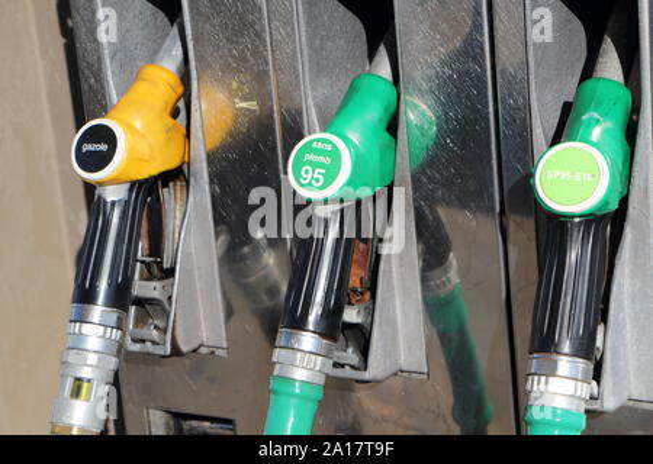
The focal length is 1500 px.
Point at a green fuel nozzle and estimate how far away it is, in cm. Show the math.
Pixel: (328, 245)
Edges: (282, 434), (386, 57)
Size in pixels = √((386 - 282)² + (434 - 57)²) = 391 px
True size ≈ 34.7 cm
Depth = focal length × true size / size in pixels = 1500 × 34.7 / 391 = 133.1 cm
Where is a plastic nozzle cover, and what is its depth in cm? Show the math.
Pixel: (588, 154)
Edges: (568, 216), (614, 81)
Size in pixels = √((614 - 568)² + (216 - 81)²) = 143 px
True size ≈ 11.8 cm
Depth = focal length × true size / size in pixels = 1500 × 11.8 / 143 = 123.8 cm
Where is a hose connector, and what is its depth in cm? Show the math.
Pixel: (89, 371)
Edges: (76, 434), (100, 308)
Size in pixels = √((100 - 76)² + (434 - 308)²) = 128 px
True size ≈ 11.9 cm
Depth = focal length × true size / size in pixels = 1500 × 11.9 / 128 = 139.5 cm
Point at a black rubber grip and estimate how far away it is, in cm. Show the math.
Pixel: (571, 287)
Edges: (560, 353), (582, 219)
Size in pixels = √((582 - 560)² + (353 - 219)²) = 136 px
True size ≈ 11.4 cm
Depth = focal length × true size / size in pixels = 1500 × 11.4 / 136 = 125.7 cm
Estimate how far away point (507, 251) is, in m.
1.367
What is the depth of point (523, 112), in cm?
131.8
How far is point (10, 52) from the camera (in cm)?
160.5
